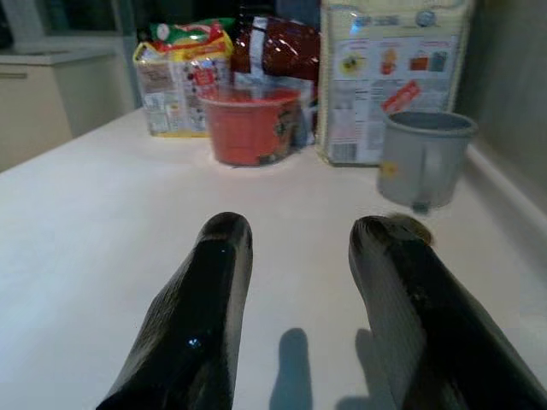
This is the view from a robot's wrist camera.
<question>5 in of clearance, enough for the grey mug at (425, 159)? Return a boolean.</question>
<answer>true</answer>
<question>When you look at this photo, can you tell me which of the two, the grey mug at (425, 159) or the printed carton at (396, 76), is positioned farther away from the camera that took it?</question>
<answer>the printed carton</answer>
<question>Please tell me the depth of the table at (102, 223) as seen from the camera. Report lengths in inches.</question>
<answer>approx. 12.7 in</answer>
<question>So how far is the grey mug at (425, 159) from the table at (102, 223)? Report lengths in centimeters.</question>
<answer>approx. 30.1 cm</answer>
